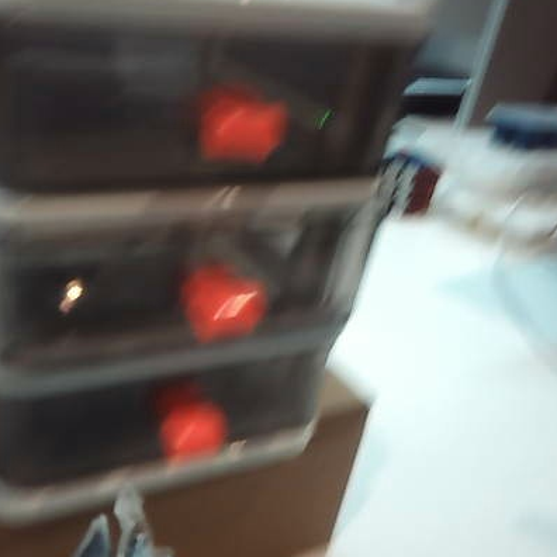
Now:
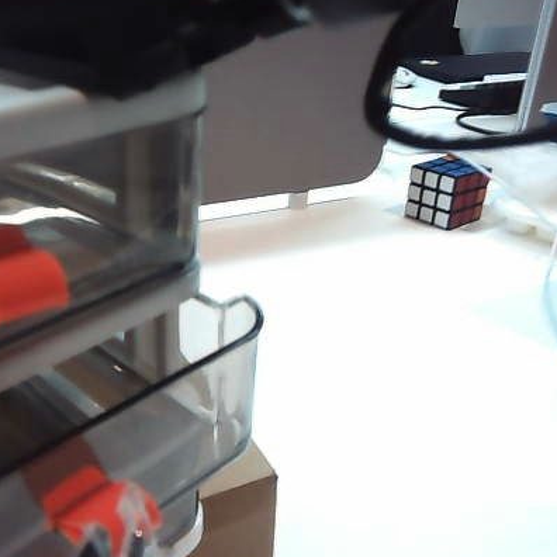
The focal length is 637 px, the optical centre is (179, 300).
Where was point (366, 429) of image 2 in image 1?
[373, 384]
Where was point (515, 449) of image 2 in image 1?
[499, 401]
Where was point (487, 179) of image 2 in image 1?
[439, 171]
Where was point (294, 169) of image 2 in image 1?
hidden
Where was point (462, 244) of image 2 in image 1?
[417, 229]
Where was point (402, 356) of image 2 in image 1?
[389, 323]
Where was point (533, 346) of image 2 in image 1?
[495, 318]
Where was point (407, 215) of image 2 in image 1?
hidden
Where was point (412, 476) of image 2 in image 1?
[421, 422]
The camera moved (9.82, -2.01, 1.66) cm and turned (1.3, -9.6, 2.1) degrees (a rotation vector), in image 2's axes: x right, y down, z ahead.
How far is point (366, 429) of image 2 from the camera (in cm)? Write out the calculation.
Same point in image 1: (373, 384)
Lens distortion: small
With the camera's turn undone = (373, 384) rotated by (-1.3, 9.6, -2.1) degrees = (502, 395)
Shift in x = 502 - 366 = 136 px
Pixels from centre = 502 - 179 = 323 px
Depth = (focal length * move right - pixels from centre * move ahead) / shift = (637 * 9.82 - 323 * 1.66) / 136 = (6255.34 - 536.18) / 136 = 5719.16 / 136 = 42.1 cm
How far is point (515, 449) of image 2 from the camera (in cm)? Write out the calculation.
Same point in image 1: (499, 401)
Lens distortion: small
With the camera's turn undone = (499, 401) rotated by (-1.3, 9.6, -2.1) degrees = (652, 413)
Shift in x = 652 - 515 = 137 px
Pixels from centre = 652 - 179 = 473 px
Depth = (focal length * move right - pixels from centre * move ahead) / shift = (637 * 9.82 - 473 * 1.66) / 137 = (6255.34 - 785.18) / 137 = 5470.16 / 137 = 39.9 cm
